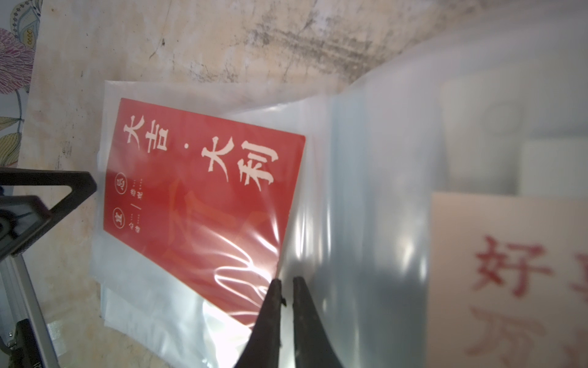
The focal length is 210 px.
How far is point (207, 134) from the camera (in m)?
0.12
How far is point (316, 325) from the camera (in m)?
0.07
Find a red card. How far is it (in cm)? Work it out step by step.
Pixel: (201, 174)
Opposite edges: (179, 279), (213, 117)
Size in the image = √((213 − 179)² + (279 − 117)²) = 166 px
True size ≈ 9.3 cm
Distance from the camera = focal length × true size ÷ size in the image = 210 × 9.3 ÷ 166 = 11.8 cm
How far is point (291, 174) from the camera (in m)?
0.10
